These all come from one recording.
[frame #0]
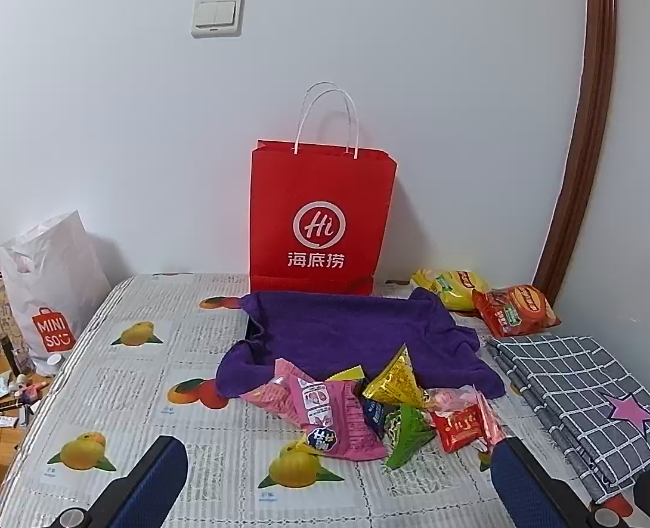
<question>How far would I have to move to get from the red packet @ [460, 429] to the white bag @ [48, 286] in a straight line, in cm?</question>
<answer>Around 70.5 cm</answer>
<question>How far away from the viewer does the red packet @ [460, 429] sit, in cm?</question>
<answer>Around 36.8 cm</answer>
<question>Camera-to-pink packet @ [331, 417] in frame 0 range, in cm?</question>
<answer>Around 34.8 cm</answer>
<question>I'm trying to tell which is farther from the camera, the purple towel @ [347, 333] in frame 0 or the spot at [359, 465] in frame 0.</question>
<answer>The purple towel @ [347, 333] in frame 0</answer>
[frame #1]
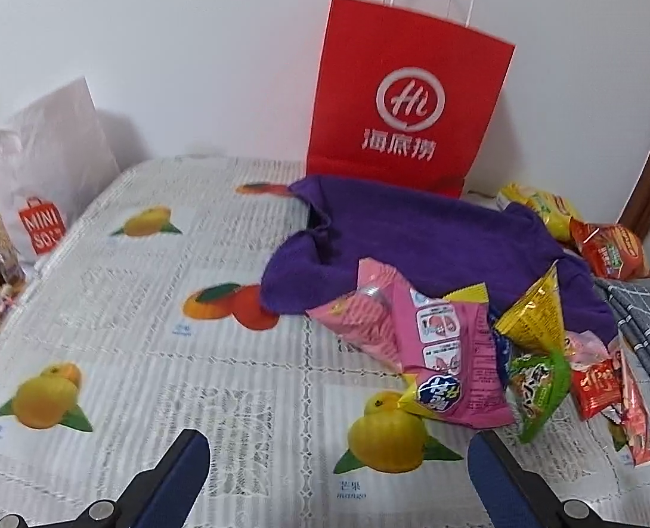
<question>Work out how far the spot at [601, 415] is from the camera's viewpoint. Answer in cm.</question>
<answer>Around 24.1 cm</answer>
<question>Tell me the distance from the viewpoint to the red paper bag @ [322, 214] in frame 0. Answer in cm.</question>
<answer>Around 59.4 cm</answer>
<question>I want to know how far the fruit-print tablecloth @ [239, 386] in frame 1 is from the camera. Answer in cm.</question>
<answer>Around 23.1 cm</answer>
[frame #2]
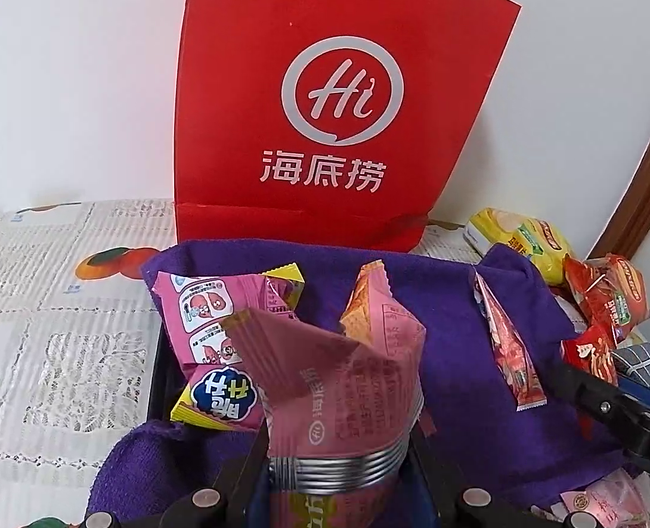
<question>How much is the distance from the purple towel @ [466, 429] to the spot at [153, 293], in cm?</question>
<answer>Around 21.4 cm</answer>
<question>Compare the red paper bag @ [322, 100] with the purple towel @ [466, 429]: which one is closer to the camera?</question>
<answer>The purple towel</answer>
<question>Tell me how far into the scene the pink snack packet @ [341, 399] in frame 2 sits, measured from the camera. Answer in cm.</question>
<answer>Around 8.2 cm</answer>
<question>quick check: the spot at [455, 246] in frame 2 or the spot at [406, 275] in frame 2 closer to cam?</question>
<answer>The spot at [406, 275] in frame 2</answer>
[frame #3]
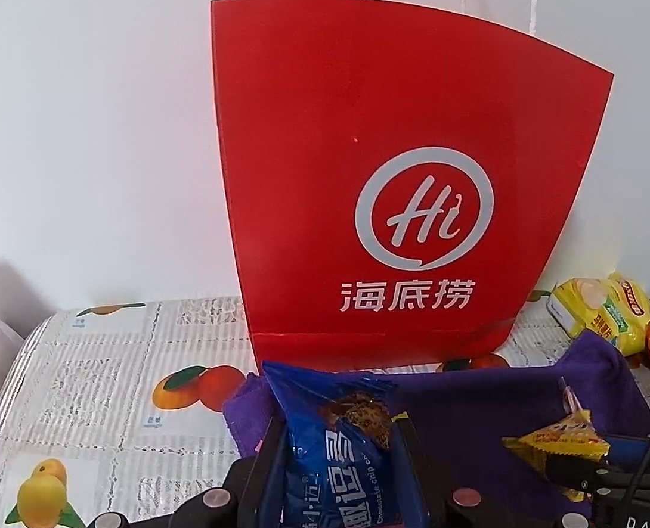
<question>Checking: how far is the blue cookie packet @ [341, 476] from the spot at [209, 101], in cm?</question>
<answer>Around 28.4 cm</answer>
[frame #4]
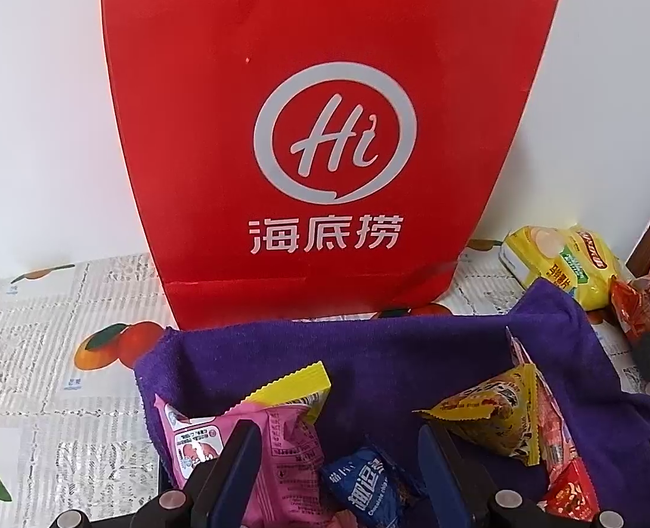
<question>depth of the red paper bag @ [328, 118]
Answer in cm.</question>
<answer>Around 17.4 cm</answer>
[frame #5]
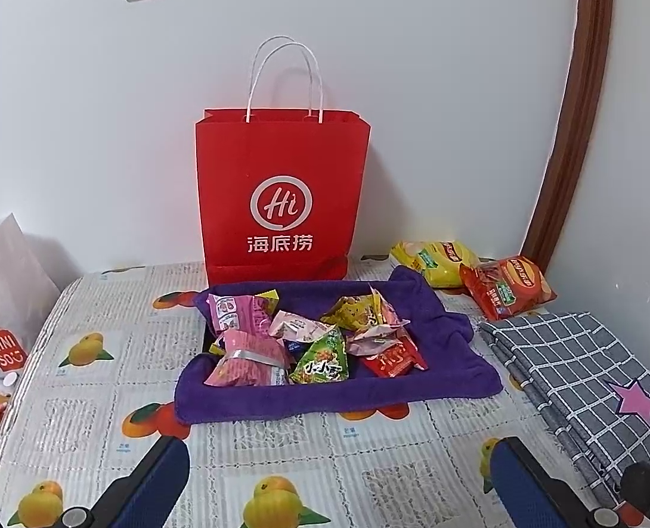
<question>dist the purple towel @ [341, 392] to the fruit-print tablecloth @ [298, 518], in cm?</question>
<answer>Around 14.2 cm</answer>
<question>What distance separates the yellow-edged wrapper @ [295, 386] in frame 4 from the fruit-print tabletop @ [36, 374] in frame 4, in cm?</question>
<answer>Around 22.5 cm</answer>
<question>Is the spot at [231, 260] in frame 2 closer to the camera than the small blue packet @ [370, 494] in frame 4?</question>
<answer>No</answer>
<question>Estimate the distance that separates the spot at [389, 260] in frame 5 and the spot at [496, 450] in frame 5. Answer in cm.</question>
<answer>Around 62.6 cm</answer>
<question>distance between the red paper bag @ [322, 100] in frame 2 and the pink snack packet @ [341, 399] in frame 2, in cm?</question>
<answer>Around 21.3 cm</answer>
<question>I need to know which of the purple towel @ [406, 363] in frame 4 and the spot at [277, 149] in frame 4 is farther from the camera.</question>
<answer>The purple towel @ [406, 363] in frame 4</answer>
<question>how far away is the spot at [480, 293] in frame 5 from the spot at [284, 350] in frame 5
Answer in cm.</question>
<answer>Around 35.2 cm</answer>
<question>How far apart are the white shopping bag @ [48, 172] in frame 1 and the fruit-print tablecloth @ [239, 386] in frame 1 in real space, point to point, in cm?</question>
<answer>Around 44.4 cm</answer>
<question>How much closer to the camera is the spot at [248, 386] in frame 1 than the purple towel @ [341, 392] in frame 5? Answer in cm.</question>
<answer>13.8 cm</answer>
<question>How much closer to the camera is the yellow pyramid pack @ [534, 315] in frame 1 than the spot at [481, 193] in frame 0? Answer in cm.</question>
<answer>50.4 cm</answer>
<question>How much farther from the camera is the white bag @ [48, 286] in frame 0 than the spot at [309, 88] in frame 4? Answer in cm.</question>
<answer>37.1 cm</answer>
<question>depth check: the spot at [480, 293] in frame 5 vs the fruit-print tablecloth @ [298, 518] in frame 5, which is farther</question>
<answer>The spot at [480, 293] in frame 5</answer>
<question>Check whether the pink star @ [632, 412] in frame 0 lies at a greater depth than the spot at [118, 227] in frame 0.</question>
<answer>No</answer>
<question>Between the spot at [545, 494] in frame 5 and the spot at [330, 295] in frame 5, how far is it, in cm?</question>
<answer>Around 48.8 cm</answer>
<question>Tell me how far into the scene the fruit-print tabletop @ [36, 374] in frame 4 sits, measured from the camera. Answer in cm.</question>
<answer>Around 22.0 cm</answer>
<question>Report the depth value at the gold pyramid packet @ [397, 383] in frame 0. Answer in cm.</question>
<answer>Around 38.3 cm</answer>
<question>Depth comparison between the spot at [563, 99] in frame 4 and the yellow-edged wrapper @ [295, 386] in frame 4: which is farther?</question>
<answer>The spot at [563, 99] in frame 4</answer>
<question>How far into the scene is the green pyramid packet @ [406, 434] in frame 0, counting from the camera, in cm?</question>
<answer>Around 33.9 cm</answer>
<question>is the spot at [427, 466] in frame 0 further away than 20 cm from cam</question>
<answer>Yes</answer>
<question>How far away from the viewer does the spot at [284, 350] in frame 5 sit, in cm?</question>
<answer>Around 41.9 cm</answer>
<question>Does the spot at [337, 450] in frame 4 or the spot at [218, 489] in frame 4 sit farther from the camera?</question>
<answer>The spot at [337, 450] in frame 4</answer>
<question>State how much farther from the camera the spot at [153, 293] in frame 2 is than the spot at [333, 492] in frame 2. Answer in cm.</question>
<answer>Around 12.5 cm</answer>
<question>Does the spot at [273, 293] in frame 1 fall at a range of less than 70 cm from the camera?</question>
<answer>Yes</answer>
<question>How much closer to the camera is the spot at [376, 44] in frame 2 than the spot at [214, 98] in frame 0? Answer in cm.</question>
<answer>39.3 cm</answer>
